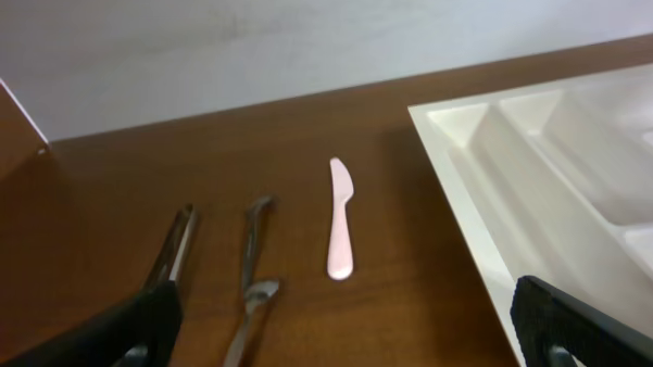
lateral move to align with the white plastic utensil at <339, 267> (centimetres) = left 0.8
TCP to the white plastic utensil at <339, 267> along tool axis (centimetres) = 16.3
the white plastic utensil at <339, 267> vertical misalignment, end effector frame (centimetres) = down 13.3
